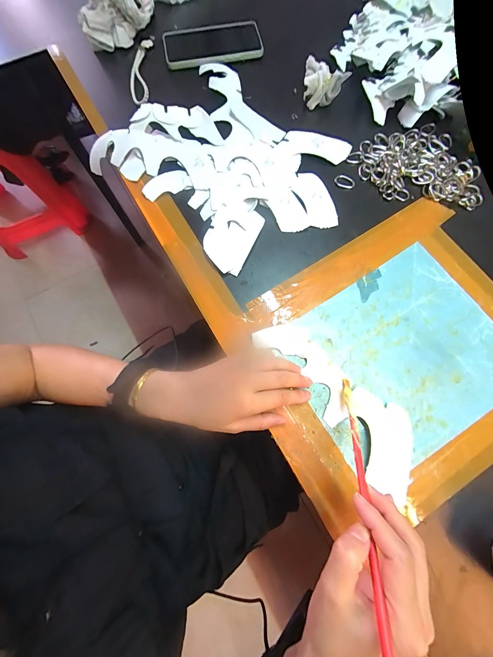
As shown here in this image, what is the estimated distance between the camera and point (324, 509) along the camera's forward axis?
0.263m

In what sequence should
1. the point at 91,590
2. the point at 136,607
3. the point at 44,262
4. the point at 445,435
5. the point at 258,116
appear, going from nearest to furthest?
1. the point at 91,590
2. the point at 136,607
3. the point at 445,435
4. the point at 258,116
5. the point at 44,262

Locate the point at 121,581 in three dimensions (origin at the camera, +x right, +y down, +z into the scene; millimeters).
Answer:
(-99, 201, 207)

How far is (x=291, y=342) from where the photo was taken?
31.1 cm

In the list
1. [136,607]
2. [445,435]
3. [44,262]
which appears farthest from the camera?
[44,262]

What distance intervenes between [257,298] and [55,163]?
4.296 feet

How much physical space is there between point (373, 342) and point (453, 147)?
357mm

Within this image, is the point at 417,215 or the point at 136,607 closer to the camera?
the point at 136,607

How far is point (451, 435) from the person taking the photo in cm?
28.9

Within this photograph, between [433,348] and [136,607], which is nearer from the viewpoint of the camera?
[136,607]

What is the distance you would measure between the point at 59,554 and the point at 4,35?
949 millimetres

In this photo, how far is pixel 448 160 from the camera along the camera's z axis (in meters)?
0.385

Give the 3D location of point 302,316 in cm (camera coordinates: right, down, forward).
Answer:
(7.0, -1.6, 32.6)

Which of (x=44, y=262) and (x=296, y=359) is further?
(x=44, y=262)

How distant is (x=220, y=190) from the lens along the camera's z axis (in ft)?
1.184

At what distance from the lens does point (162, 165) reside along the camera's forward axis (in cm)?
38.3

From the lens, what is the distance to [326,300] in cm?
33.2

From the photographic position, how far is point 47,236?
116.5 cm

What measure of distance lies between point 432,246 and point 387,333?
5.79 inches

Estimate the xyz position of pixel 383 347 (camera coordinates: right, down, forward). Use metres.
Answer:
(0.165, 0.022, 0.314)

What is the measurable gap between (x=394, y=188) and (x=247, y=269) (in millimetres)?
249

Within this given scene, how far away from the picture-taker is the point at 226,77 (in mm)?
415

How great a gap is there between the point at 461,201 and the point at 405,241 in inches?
4.37
